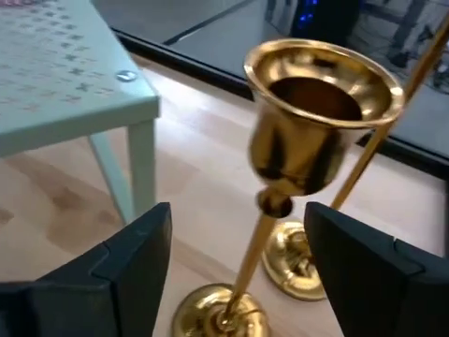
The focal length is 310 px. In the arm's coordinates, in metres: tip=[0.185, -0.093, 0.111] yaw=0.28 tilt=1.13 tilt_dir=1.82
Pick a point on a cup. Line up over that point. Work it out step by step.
Cup: at (316, 103)
Where the gripper would land: (246, 218)
Error right in the image ≈ 0.012 m
Error up in the image ≈ 0.002 m
Image right, in the arm's axes = (cos(yaw), sin(yaw)) = (cos(0.28), sin(0.28)) = (0.961, 0.276)
Image up, in the arm's axes = (-sin(yaw), cos(yaw)) = (-0.276, 0.961)
Move = error right × image right + error up × image up = 0.012 × (0.961, 0.276) + 0.002 × (-0.276, 0.961) = (0.011, 0.005) m
Goal = tip + move = (0.185, -0.093) + (0.011, 0.005) = (0.196, -0.088) m
Distance to move = √(0.011² + 0.005²) = 0.012 m
Lined up before moving (within 0.02 m)? 0.012 < 0.02, so yes
